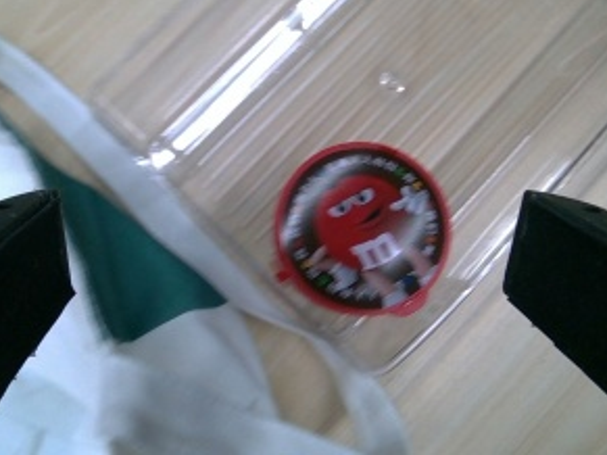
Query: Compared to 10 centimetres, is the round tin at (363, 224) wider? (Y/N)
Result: N
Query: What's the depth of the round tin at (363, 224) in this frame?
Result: 16.4 centimetres
